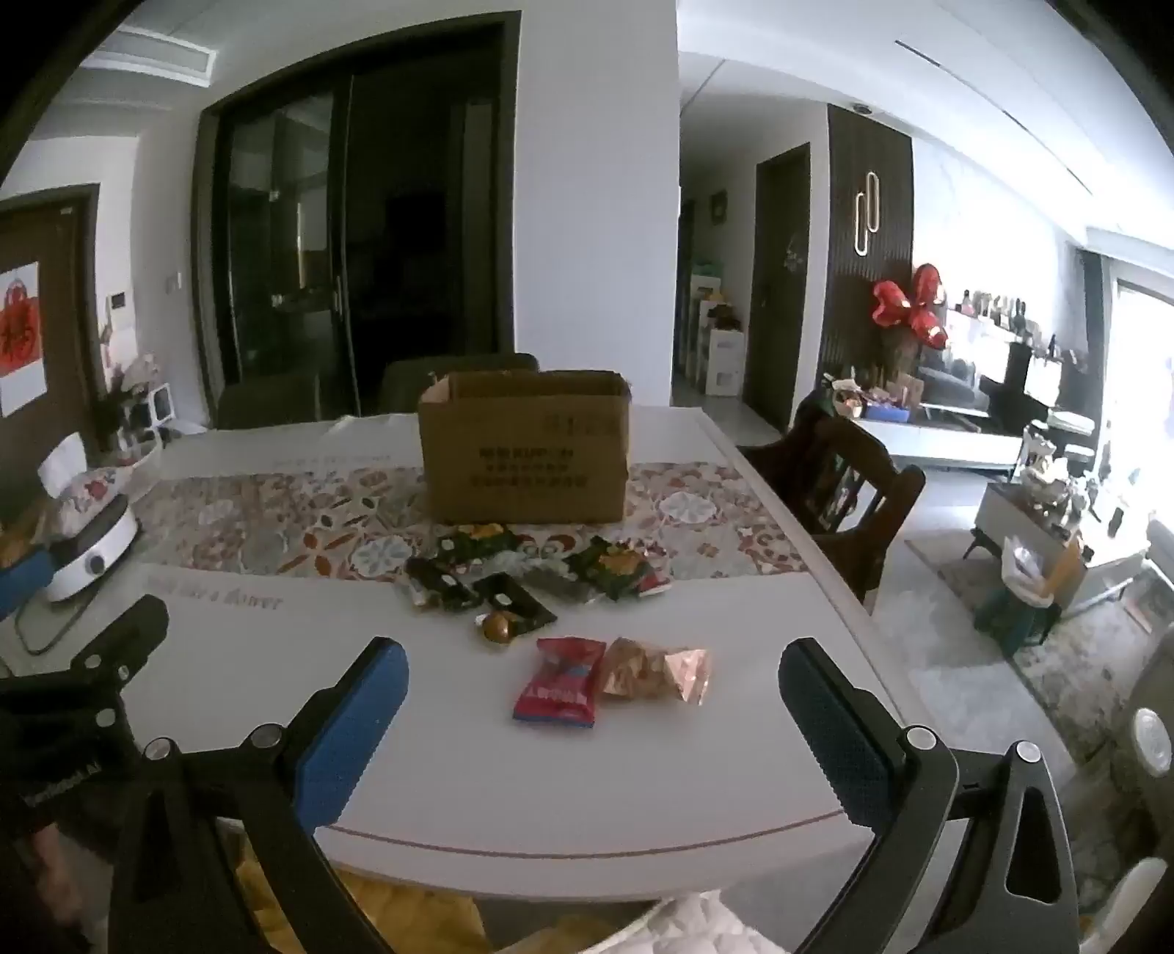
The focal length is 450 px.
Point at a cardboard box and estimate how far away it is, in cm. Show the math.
Location: (525, 456)
Edges: (421, 447), (629, 447)
Apparent size = 629 − 421 = 208 px
True size ≈ 22.7 cm
Distance from the camera = focal length × true size / apparent size = 450 × 22.7 / 208 = 49.1 cm
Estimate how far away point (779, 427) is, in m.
3.053
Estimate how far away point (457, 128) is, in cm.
127.9
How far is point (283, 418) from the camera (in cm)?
92.0
